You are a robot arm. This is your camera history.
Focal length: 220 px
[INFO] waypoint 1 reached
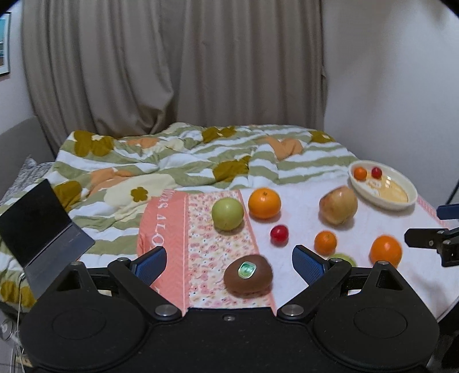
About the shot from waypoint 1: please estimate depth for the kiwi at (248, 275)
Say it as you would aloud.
Ten inches.
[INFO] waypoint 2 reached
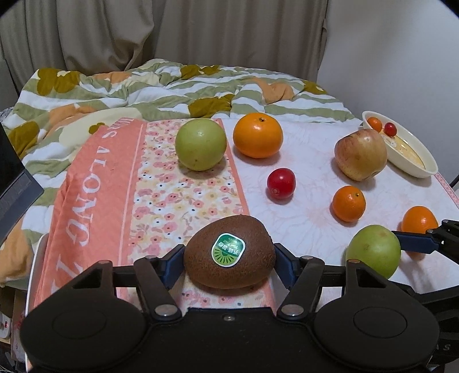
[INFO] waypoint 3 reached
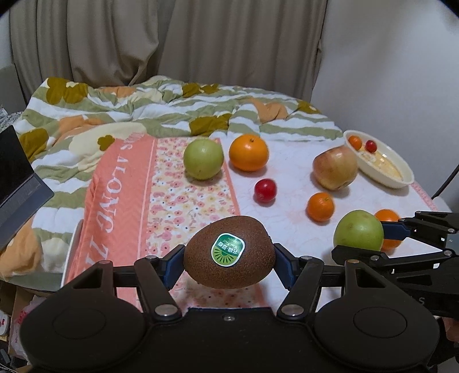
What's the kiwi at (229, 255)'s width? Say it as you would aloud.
Two inches.
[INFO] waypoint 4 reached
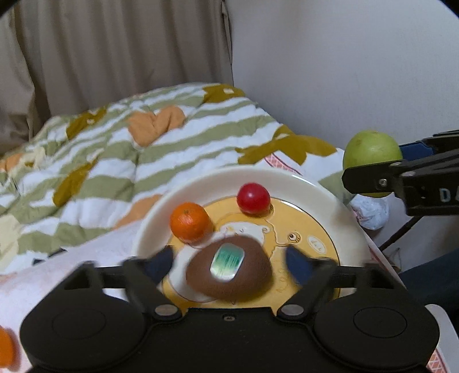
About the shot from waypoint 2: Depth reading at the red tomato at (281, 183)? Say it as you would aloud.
Eight inches.
